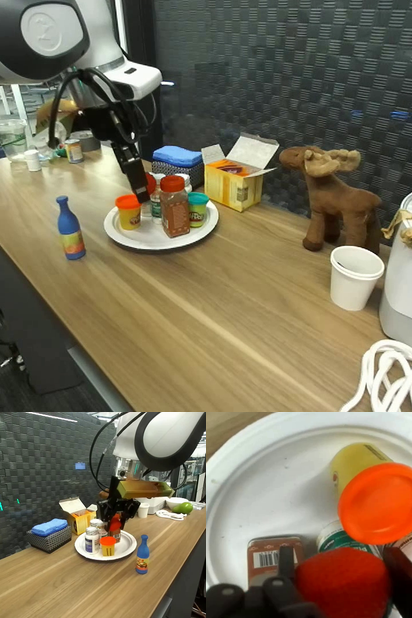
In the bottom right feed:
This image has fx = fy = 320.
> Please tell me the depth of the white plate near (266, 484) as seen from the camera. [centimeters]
It's about 22 cm away.
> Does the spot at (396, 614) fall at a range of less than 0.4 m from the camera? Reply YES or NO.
YES
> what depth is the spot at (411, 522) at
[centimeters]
Roughly 19 cm.
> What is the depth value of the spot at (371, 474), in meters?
0.17 m, roughly.
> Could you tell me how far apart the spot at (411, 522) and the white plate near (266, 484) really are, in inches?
Approximately 4 in.
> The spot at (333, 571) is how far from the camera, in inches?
The depth is 6 in.
